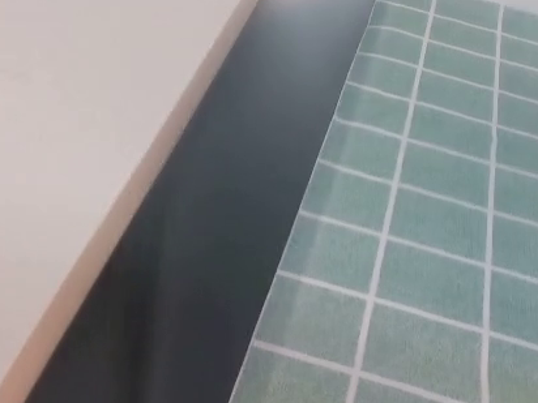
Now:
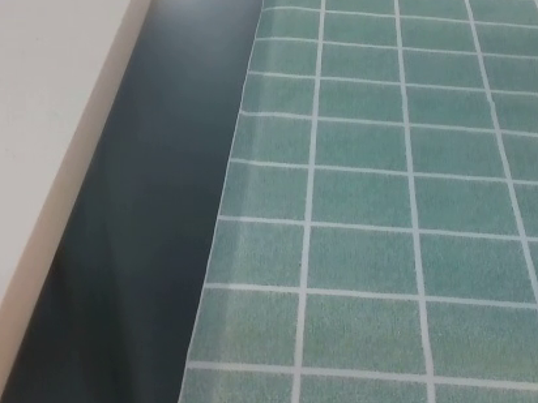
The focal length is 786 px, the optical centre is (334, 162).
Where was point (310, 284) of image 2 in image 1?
[378, 294]
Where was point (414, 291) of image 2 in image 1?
[479, 324]
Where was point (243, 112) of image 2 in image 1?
[337, 119]
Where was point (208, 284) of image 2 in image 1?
[281, 272]
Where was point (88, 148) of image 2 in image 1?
[184, 121]
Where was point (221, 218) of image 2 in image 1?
[302, 213]
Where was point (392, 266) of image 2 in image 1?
[460, 295]
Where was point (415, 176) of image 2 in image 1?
[495, 215]
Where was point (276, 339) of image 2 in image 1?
[339, 339]
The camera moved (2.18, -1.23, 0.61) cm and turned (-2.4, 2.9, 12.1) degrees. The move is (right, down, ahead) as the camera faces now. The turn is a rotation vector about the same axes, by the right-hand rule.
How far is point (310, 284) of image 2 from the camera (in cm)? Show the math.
In image 1: (378, 294)
Lens distortion: small
Corrected for the turn = (378, 294) rotated by (2.4, -2.9, -12.1) degrees = (361, 252)
Parallax in x = 361 - 310 = 51 px
Pixels from centre = 361 - 334 = 27 px
Depth = (focal length × move right - pixels from centre × move ahead) / parallax = (786 × 2.18 - 27 × 0.61) / 51 = (1713.48 - 16.47) / 51 = 1697.01 / 51 = 33.3 cm
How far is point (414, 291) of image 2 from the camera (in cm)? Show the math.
In image 1: (479, 324)
Lens distortion: small
Corrected for the turn = (479, 324) rotated by (2.4, -2.9, -12.1) degrees = (464, 260)
Parallax in x = 464 - 414 = 50 px
Pixels from centre = 464 - 334 = 130 px
Depth = (focal length × move right - pixels from centre × move ahead) / parallax = (786 × 2.18 - 130 × 0.61) / 50 = (1713.48 - 79.3) / 50 = 1634.18 / 50 = 32.7 cm
